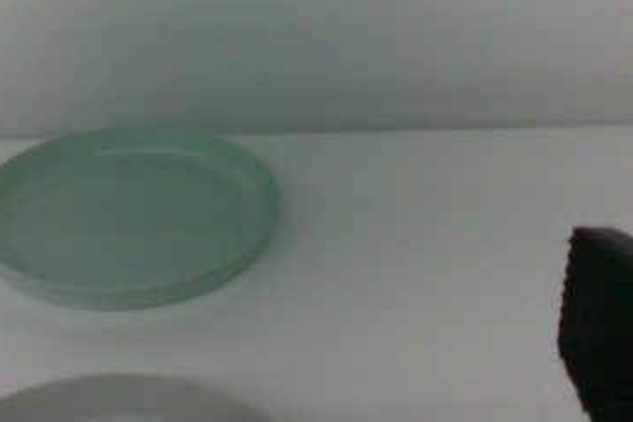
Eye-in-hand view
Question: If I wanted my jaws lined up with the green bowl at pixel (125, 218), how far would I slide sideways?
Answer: left: 7.1 centimetres

